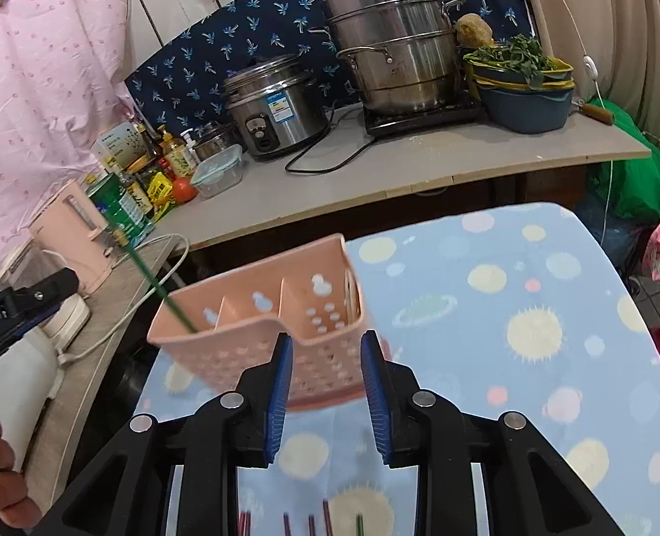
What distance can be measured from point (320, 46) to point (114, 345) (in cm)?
96.4

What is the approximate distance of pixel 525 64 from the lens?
35.4 cm

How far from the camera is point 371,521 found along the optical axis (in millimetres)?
183

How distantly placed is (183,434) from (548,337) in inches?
12.07

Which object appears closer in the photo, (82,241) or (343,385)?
(343,385)

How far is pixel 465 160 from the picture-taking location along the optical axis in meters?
0.467

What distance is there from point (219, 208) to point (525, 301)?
2.072 feet

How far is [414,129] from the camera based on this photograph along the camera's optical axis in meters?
0.610

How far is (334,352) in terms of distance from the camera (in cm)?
22.8

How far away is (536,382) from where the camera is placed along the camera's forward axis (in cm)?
21.3

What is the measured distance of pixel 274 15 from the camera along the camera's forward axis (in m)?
0.688

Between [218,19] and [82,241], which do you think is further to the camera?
[218,19]

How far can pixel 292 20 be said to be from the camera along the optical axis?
0.703m

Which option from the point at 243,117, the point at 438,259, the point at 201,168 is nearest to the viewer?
the point at 438,259

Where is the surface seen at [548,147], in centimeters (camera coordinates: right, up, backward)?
(40.3, 22.1, -42.0)

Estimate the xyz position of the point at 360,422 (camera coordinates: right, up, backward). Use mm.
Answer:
(29, -143, -257)

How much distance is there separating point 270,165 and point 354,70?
0.327 m

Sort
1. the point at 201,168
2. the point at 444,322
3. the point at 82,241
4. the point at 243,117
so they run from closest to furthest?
the point at 444,322 → the point at 82,241 → the point at 243,117 → the point at 201,168

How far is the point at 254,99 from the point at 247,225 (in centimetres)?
35.2

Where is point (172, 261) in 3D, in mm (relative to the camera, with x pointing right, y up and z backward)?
(-364, 16, -640)

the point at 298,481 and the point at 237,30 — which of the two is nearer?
the point at 298,481

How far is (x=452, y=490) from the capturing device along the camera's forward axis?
0.047 m

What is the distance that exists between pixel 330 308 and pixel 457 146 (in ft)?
1.423
